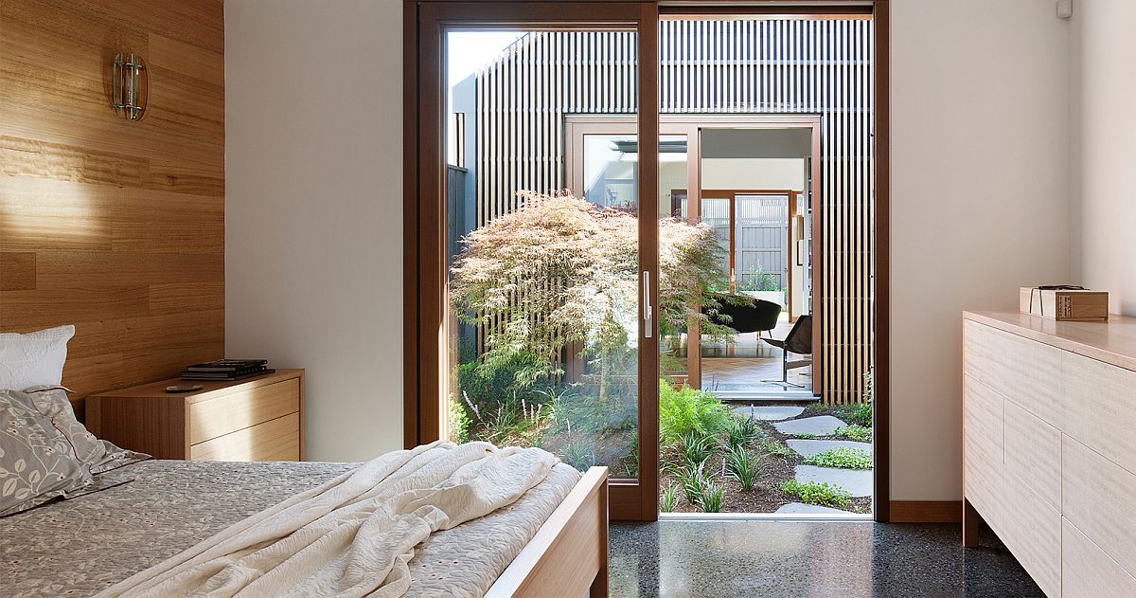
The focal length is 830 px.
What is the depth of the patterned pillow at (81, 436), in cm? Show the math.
Edges: (26, 389), (122, 466)
Physical size ≈ 35.6 cm
Size in pixels = √((122 − 26)² + (466 − 389)²) = 123 px
Distance from the camera = focal length × physical size / size in pixels = 830 × 35.6 / 123 = 240.2 cm
